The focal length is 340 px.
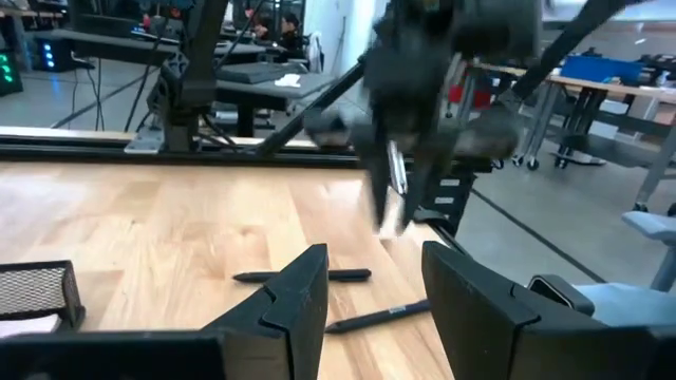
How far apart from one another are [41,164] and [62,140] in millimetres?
70

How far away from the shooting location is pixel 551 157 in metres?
3.85

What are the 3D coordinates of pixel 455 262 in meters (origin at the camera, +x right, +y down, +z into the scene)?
(0.030, 0.018, 0.088)

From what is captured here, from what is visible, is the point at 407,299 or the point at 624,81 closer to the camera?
the point at 407,299

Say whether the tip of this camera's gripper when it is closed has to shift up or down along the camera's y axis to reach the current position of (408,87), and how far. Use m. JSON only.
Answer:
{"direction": "up", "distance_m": 0.094}

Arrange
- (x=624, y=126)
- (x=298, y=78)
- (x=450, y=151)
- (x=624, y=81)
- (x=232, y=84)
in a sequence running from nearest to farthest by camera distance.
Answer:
(x=450, y=151) → (x=232, y=84) → (x=298, y=78) → (x=624, y=81) → (x=624, y=126)

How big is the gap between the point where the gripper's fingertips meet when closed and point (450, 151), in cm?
19.1

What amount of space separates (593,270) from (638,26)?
309.5cm

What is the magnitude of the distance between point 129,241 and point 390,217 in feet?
1.08

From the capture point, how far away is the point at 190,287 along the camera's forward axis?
1.041 ft

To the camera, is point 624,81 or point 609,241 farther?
point 624,81

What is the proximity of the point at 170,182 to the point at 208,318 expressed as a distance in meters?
0.29

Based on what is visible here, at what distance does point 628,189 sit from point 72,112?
561.4cm

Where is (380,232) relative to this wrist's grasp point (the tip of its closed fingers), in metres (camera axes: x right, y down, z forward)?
(0.043, 0.033, 0.345)

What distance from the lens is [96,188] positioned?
46.4 cm

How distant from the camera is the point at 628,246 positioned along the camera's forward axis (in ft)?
7.64

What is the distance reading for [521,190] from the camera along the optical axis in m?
3.06

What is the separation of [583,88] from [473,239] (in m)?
2.50

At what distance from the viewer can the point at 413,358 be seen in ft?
0.91

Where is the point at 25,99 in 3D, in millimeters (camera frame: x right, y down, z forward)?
(-3221, -963, 3467)

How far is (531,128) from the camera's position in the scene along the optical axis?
3.61 meters

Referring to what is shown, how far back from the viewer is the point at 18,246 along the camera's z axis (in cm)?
33.7

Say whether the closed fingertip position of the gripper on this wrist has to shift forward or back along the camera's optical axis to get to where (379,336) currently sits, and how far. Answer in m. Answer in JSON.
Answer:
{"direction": "forward", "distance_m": 0.183}

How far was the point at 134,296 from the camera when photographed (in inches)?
11.71

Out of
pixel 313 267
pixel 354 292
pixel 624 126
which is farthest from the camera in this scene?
pixel 624 126

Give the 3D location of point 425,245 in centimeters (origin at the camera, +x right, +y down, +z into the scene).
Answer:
(2.6, 1.6, 10.4)

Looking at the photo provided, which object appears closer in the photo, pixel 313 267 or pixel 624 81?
pixel 313 267
